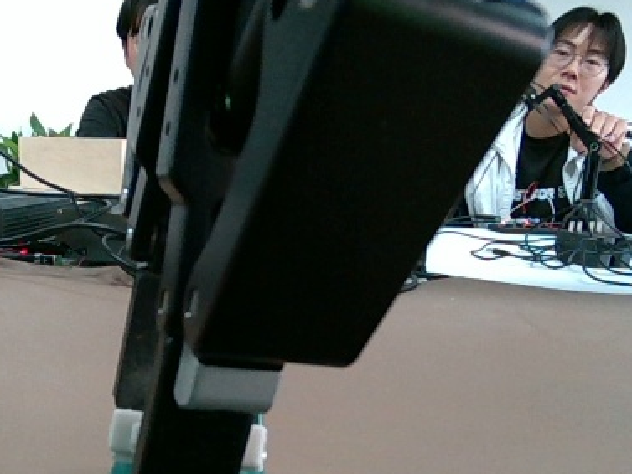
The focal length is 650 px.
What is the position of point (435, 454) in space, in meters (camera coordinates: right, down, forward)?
(0.049, 0.091, 0.271)

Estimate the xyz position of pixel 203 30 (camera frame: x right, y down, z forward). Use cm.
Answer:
(-2.0, -3.7, 11.9)

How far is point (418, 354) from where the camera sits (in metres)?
0.417

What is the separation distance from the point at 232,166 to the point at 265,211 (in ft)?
0.089

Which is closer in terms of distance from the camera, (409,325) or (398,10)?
(398,10)

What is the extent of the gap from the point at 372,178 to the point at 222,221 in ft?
0.080

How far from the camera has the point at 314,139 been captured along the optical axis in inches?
3.57

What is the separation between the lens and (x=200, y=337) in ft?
0.343

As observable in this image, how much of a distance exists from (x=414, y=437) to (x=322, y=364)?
0.191m

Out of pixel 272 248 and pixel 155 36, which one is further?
pixel 155 36

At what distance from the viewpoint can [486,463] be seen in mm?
266

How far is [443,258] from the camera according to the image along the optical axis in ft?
2.924

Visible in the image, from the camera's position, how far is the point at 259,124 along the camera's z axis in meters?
0.097

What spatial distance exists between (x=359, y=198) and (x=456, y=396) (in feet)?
0.889

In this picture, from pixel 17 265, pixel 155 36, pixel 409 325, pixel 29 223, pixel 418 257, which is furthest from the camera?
pixel 29 223

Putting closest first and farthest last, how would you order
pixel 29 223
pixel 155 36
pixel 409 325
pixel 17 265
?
pixel 155 36 < pixel 409 325 < pixel 17 265 < pixel 29 223

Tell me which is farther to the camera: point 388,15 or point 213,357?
point 213,357

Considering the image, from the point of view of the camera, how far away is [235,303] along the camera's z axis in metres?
0.102

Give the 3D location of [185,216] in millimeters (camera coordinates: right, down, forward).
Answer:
(-25, -4, 121)

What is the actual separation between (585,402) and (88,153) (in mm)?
982

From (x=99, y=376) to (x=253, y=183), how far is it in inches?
10.66

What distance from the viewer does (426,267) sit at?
2.473 feet

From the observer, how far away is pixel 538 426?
12.23 inches
